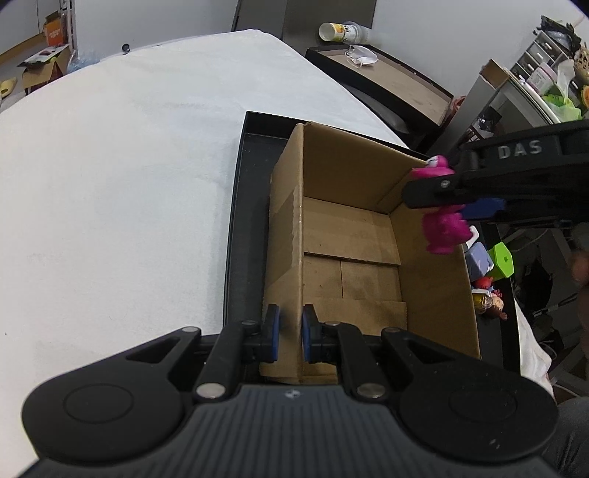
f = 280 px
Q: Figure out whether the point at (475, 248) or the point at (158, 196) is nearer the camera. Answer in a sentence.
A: Between the point at (158, 196) and the point at (475, 248), the one that comes first in depth is the point at (158, 196).
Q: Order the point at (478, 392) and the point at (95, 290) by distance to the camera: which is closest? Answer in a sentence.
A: Of the point at (478, 392) and the point at (95, 290), the camera is closer to the point at (478, 392).
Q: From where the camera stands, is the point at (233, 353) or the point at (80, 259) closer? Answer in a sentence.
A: Of the point at (80, 259) and the point at (233, 353), the one nearer the lens is the point at (233, 353).
